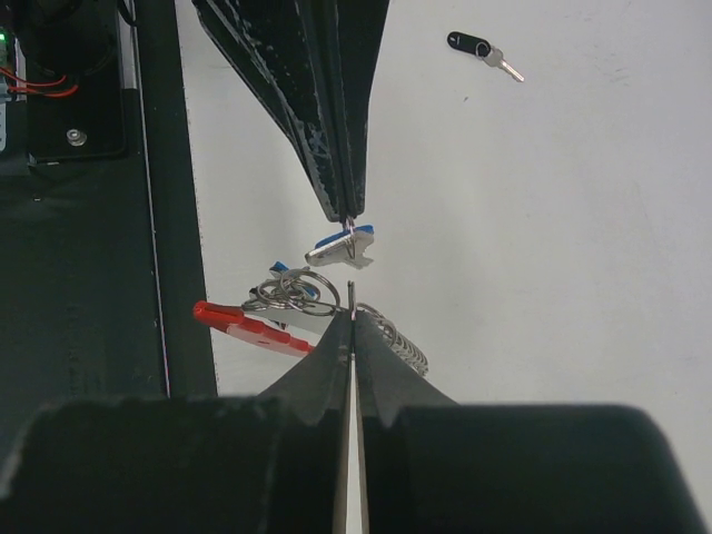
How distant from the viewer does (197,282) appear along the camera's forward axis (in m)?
0.344

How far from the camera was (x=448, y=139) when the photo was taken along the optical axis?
426mm

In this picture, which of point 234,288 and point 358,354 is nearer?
point 358,354

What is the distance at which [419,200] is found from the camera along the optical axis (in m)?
0.402

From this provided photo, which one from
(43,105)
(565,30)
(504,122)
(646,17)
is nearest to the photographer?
(43,105)

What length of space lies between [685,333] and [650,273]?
0.221 feet

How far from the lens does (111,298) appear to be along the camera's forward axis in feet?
1.066

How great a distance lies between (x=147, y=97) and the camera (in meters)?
0.374

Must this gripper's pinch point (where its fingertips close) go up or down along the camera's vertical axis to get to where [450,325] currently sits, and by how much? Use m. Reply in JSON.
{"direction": "down", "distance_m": 0.028}

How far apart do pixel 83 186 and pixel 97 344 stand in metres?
0.125

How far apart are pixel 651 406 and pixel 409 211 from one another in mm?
289

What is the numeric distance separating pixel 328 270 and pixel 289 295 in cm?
21.2

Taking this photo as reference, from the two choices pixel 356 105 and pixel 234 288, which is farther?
pixel 234 288

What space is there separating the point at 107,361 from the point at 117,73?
0.237 meters

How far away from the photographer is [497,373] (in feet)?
1.237

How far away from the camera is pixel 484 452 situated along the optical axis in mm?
31

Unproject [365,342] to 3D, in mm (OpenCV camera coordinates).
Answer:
(2, 18, 114)

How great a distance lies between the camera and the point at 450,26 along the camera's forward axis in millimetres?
462

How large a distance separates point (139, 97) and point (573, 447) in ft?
1.408

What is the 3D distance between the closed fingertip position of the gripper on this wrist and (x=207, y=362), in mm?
221

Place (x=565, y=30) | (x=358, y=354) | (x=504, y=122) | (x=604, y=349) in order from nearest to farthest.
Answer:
(x=358, y=354), (x=604, y=349), (x=504, y=122), (x=565, y=30)

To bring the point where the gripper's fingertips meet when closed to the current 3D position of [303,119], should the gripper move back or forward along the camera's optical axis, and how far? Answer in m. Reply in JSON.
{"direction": "back", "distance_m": 0.036}

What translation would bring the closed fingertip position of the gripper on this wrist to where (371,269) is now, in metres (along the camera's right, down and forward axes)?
(0.013, -0.020, 0.227)

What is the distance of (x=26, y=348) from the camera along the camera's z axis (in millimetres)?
304

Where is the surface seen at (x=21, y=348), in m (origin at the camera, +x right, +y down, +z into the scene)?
(-0.237, 0.054, 0.304)

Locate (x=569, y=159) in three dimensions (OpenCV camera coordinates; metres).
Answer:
(0.221, -0.118, 0.450)

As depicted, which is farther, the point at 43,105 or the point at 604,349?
the point at 604,349
